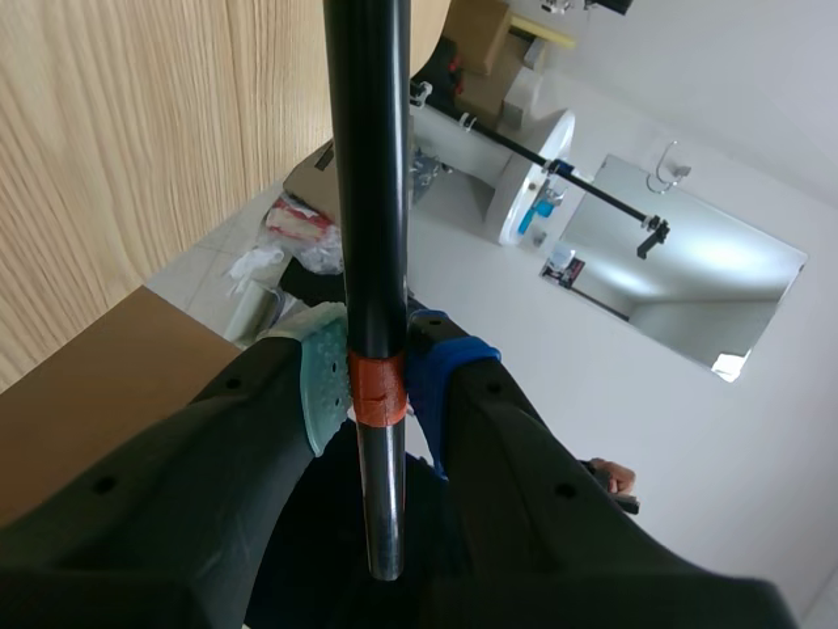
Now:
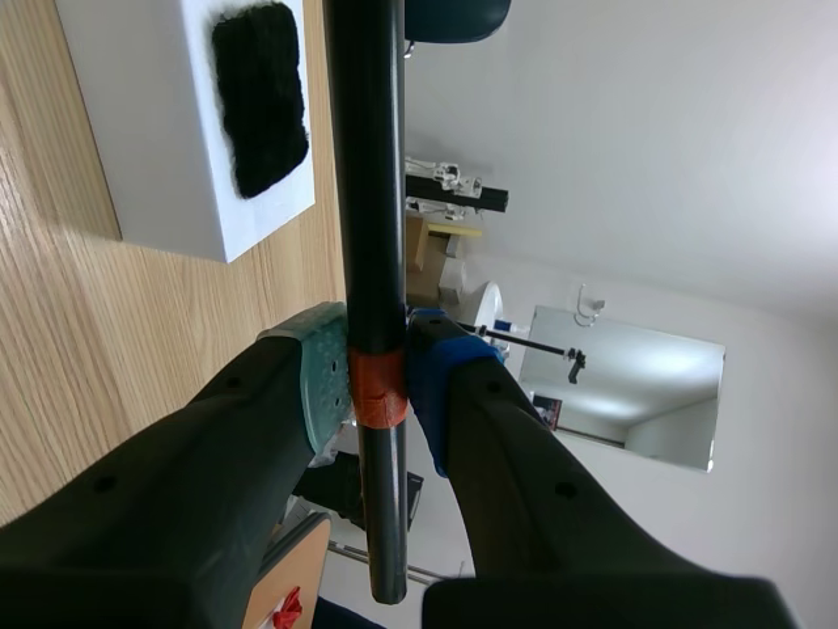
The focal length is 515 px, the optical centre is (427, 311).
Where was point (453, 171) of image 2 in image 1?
out of view
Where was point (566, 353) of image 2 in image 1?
[647, 220]
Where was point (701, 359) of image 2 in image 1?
[769, 260]
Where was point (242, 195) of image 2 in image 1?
out of view
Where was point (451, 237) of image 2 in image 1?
[535, 41]
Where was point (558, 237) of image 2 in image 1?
[669, 73]
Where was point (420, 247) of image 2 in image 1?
[495, 46]
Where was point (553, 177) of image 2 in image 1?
out of view
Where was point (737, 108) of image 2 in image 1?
out of view
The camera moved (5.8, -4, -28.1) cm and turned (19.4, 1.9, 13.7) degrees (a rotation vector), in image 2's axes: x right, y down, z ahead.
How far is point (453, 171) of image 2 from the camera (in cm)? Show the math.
In image 1: out of view, so can't triangulate
Estimated depth ≈ 181.1 cm
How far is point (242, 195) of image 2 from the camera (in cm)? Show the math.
In image 1: out of view, so can't triangulate
Estimated depth ≈ 29.4 cm
